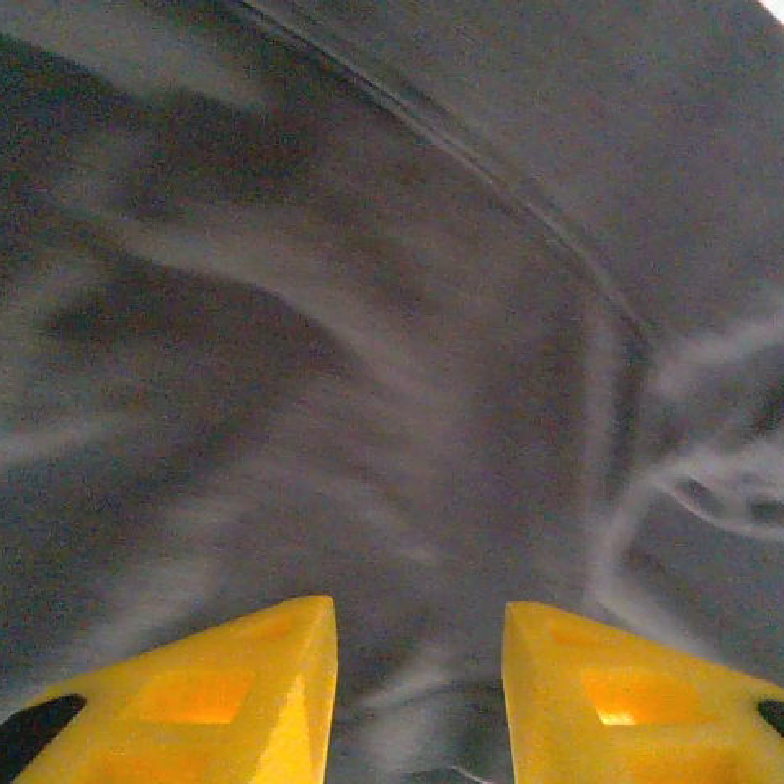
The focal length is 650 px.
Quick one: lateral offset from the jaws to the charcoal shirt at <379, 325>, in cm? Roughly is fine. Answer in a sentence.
It comes to 1 centimeter to the left.
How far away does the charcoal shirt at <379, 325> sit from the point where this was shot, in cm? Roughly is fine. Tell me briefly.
Around 16 centimeters.
